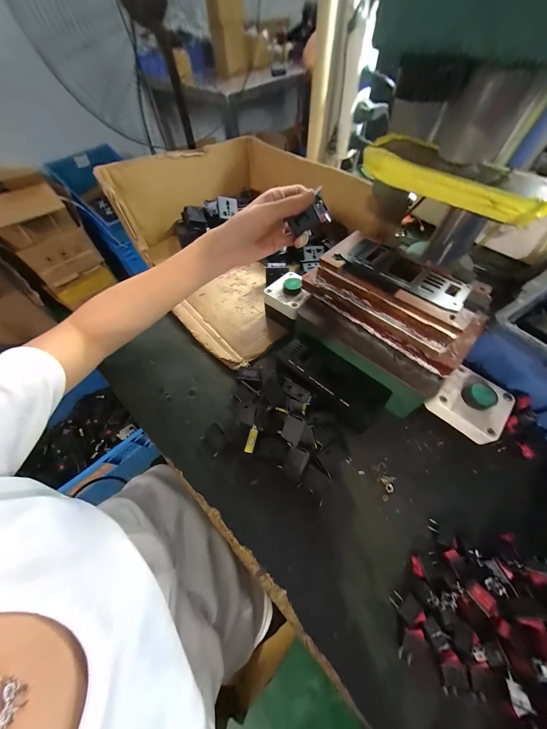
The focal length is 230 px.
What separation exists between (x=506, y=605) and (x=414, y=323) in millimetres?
261

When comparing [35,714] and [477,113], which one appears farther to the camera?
[477,113]

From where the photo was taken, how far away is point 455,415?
0.254 meters

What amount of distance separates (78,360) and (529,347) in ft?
1.701

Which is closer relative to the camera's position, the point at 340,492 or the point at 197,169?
the point at 340,492

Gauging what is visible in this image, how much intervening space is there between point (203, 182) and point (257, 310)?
35.8 centimetres

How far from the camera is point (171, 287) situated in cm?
30.3

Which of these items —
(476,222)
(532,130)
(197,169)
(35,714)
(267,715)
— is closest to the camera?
(35,714)

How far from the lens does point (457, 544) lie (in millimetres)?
227

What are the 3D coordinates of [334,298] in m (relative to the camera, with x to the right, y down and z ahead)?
(0.081, -0.088, 0.312)

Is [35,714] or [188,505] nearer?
[35,714]

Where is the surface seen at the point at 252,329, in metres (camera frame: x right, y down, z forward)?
(-0.034, -0.057, 0.383)

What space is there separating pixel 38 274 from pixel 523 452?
64.89 inches

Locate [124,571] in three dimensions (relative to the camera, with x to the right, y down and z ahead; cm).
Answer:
(-12.6, 17.6, 19.8)

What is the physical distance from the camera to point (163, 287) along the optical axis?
0.301 metres

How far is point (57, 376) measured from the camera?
23.6 cm

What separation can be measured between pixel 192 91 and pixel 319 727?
199.8cm

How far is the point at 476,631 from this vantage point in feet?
0.638

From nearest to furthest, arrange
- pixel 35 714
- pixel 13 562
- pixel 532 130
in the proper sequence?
pixel 35 714 → pixel 13 562 → pixel 532 130

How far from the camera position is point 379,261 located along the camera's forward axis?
292 millimetres

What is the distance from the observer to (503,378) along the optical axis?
294mm

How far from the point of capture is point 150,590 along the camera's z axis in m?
0.202

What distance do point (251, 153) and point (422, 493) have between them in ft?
2.296
